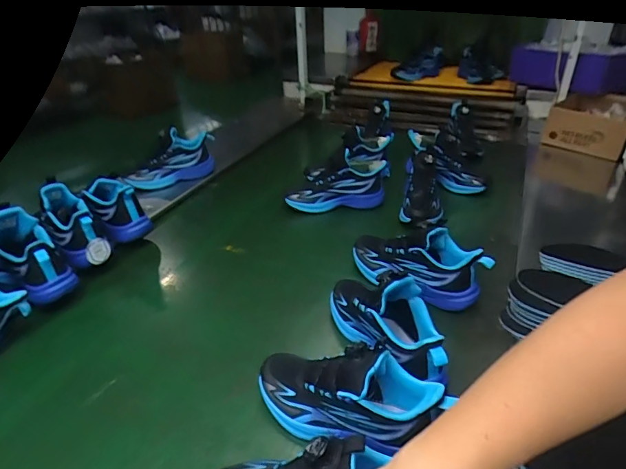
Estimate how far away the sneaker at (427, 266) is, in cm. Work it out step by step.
Edge pixels: (354, 243), (479, 290)
Real span across the line of sight ~ 23.4 cm
Apparent span = sqrt((479 - 354)**2 + (290 - 243)**2) = 134 px
Focal length ~ 420 px
Distance = focal length * real span / apparent span = 420 * 23.4 / 134 = 73.3 cm
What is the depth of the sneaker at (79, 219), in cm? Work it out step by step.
Edge pixels: (45, 182), (100, 265)
Real span across the line of sight ~ 19.0 cm
Apparent span = sqrt((100 - 45)**2 + (265 - 182)**2) = 100 px
Distance = focal length * real span / apparent span = 420 * 19.0 / 100 = 79.8 cm
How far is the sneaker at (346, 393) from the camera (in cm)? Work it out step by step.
Edge pixels: (260, 366), (456, 400)
Real span across the line of sight ~ 23.7 cm
Apparent span = sqrt((456 - 260)**2 + (400 - 366)**2) = 199 px
Distance = focal length * real span / apparent span = 420 * 23.7 / 199 = 50.0 cm
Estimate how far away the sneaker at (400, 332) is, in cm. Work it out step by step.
Edge pixels: (329, 295), (448, 359)
Real span across the line of sight ~ 19.3 cm
Apparent span = sqrt((448 - 329)**2 + (359 - 295)**2) = 135 px
Distance = focal length * real span / apparent span = 420 * 19.3 / 135 = 60.0 cm
